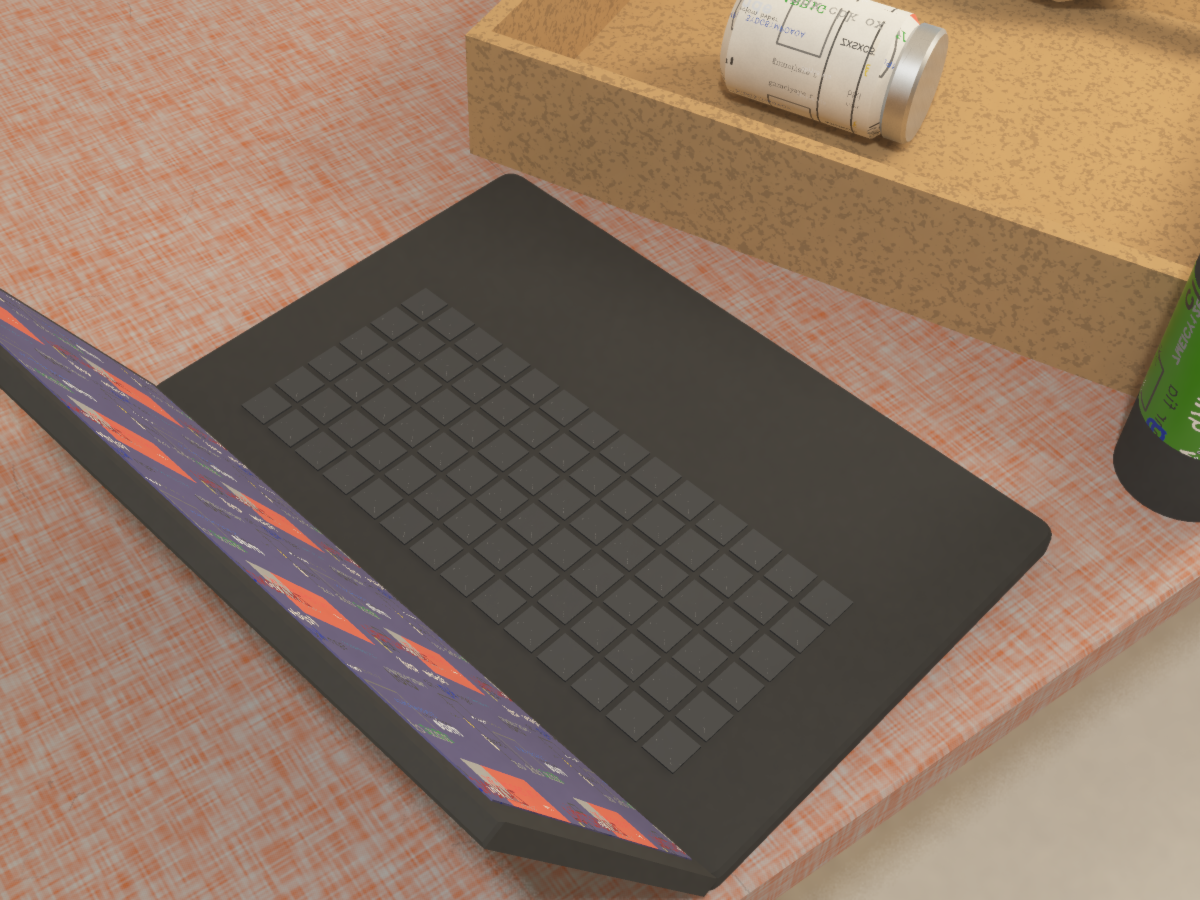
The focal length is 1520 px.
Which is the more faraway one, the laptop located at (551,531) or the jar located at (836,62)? jar
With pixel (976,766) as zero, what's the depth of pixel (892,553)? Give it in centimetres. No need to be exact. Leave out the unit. -67
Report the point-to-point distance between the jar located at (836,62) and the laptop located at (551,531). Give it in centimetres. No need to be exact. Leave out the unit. 32
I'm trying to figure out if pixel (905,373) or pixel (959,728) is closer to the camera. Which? pixel (959,728)
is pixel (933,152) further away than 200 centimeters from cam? no
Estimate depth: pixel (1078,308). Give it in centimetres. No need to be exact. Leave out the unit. 71
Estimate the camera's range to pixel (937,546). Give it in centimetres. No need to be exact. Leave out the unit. 65
